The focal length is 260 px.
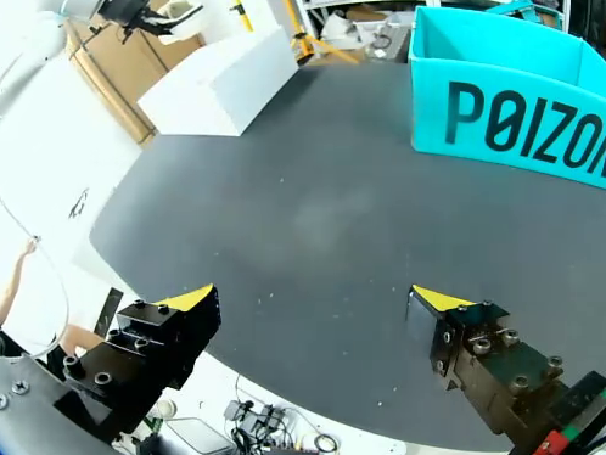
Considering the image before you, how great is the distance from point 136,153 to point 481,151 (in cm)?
168.8

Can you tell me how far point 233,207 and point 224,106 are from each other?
216mm

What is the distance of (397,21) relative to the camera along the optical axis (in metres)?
1.620

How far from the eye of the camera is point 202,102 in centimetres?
45.8

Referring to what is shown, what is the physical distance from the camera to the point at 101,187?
1164 millimetres

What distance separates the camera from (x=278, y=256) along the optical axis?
341 millimetres

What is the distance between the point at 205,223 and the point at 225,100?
0.248 meters

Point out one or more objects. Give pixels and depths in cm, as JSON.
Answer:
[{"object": "held shoe", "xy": [169, 11], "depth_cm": 34.3}]

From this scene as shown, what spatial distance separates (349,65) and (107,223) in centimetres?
76.8

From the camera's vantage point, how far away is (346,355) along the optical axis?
0.250 m

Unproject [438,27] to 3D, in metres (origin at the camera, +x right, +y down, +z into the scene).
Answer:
(0.274, -0.398, 0.346)

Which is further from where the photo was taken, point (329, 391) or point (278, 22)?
point (278, 22)

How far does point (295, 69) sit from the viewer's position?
1.964 ft

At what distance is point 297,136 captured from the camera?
1.489 ft

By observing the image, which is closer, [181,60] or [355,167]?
[355,167]

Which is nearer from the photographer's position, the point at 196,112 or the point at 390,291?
the point at 390,291

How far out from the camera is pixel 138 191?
561 millimetres

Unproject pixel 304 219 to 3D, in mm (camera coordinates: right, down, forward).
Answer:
(3, -11, 356)
